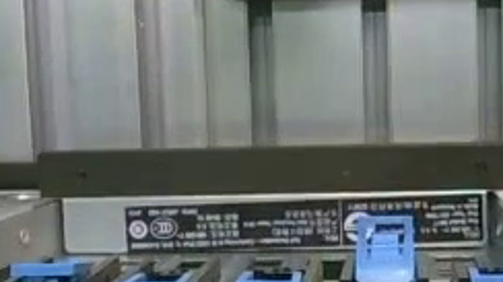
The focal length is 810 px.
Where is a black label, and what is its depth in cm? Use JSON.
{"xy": [250, 225], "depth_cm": 27.1}
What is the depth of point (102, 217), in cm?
27.4
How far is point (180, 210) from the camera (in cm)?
27.3
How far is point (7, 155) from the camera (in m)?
0.287
